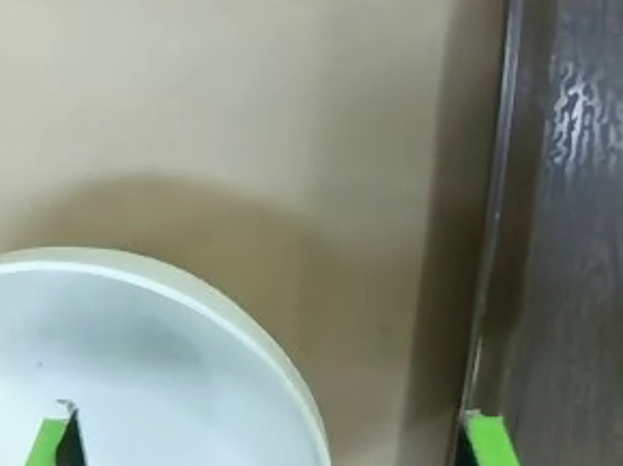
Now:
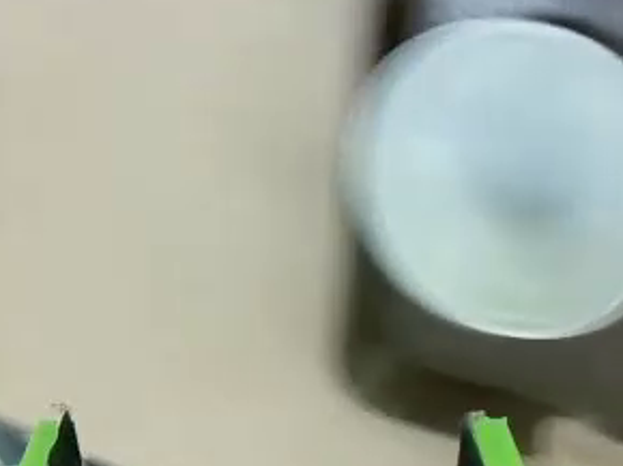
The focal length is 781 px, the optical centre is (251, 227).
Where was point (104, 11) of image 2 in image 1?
out of view
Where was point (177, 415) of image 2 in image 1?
out of view
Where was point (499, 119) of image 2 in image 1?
out of view
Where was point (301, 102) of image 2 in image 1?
out of view
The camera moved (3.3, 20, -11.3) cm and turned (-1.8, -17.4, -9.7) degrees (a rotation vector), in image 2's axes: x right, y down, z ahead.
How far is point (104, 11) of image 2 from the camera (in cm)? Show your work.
Match in image 1: out of view, so can't triangulate
Estimated depth ≈ 37.1 cm
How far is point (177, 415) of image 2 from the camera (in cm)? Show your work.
Match in image 1: out of view, so can't triangulate
Estimated depth ≈ 43.5 cm
